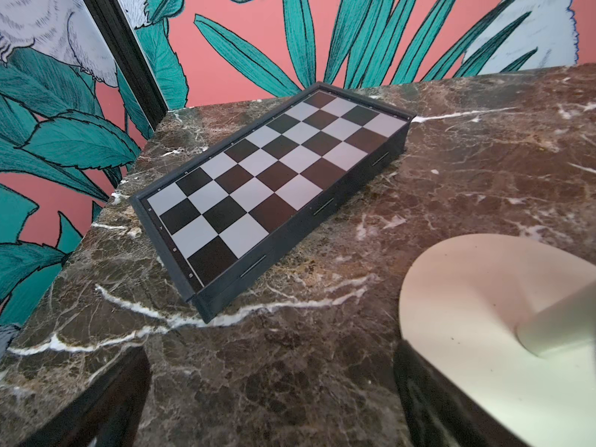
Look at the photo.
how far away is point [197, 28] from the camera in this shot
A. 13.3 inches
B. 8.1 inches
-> A. 13.3 inches
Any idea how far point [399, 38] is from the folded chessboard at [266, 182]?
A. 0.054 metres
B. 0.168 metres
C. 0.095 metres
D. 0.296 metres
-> D. 0.296 metres
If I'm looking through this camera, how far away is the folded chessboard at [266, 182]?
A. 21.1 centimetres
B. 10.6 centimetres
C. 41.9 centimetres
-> A. 21.1 centimetres
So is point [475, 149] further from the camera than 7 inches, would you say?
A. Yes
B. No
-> A. Yes
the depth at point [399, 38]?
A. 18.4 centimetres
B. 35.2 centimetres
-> B. 35.2 centimetres
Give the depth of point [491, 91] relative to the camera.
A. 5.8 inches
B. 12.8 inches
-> B. 12.8 inches
